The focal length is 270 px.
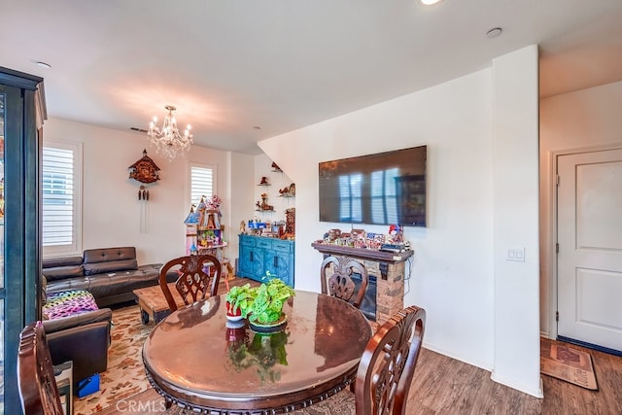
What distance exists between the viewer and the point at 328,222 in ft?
13.1

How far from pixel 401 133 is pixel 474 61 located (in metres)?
0.97

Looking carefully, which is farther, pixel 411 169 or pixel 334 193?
pixel 334 193

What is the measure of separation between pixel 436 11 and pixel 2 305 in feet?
10.2

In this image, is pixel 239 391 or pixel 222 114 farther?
pixel 222 114

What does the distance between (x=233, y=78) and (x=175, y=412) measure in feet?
9.14

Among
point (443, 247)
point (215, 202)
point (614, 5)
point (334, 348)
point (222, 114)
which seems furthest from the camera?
point (215, 202)

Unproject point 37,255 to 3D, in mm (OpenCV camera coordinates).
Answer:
(-1574, 274, 1545)

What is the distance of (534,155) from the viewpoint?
2215mm

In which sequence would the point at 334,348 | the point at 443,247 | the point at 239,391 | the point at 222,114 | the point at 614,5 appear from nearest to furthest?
the point at 239,391 → the point at 334,348 → the point at 614,5 → the point at 443,247 → the point at 222,114

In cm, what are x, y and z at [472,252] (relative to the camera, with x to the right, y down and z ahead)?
(161, 44, 267)

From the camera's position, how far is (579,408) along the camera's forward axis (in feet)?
6.69

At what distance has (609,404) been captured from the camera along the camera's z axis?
6.79 feet

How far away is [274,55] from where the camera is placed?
2.37 m

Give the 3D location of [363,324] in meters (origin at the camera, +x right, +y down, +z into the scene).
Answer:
(0.32, 0.71, 1.63)

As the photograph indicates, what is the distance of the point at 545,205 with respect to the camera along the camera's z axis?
10.5ft

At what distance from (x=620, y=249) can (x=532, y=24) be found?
99.7 inches

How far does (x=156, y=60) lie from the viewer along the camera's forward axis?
2.44 m

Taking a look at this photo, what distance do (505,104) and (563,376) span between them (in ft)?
8.16

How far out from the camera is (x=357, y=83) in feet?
9.44

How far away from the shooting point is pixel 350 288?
222 centimetres

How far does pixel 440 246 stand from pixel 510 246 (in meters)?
0.66

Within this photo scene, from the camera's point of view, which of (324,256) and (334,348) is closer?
(334,348)
